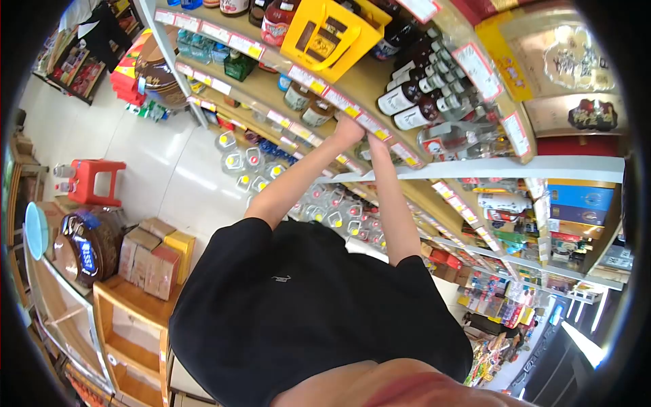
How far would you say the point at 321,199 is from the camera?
4.673 ft

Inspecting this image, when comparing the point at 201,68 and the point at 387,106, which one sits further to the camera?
the point at 201,68

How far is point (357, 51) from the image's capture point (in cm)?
26.9

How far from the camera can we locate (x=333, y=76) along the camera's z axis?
1.174 ft

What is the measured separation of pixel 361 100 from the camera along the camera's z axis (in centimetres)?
41.6

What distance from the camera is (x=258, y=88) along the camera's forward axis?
59.6 centimetres

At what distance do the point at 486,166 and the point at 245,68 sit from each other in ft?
2.322

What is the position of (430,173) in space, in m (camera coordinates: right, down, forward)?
(0.294, -0.082, 0.498)

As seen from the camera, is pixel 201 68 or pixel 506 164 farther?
pixel 201 68

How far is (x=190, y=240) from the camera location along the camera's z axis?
121.3 centimetres

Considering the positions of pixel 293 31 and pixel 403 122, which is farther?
pixel 403 122

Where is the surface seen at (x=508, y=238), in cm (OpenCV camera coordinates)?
(83.9, 15.4, 62.8)

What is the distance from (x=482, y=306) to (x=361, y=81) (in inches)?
130.74

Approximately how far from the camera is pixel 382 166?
0.481m

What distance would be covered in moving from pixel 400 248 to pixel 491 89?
37.4 cm

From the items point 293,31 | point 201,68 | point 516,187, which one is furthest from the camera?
point 201,68

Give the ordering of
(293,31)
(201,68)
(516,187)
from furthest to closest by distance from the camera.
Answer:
(201,68) > (516,187) > (293,31)

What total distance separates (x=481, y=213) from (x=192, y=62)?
47.28 inches

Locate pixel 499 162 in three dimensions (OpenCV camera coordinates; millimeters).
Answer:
(363, -85, 297)

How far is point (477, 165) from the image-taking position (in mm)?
352

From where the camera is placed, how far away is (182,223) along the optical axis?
4.366 ft

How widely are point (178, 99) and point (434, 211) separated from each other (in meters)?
1.421

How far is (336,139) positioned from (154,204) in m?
1.525
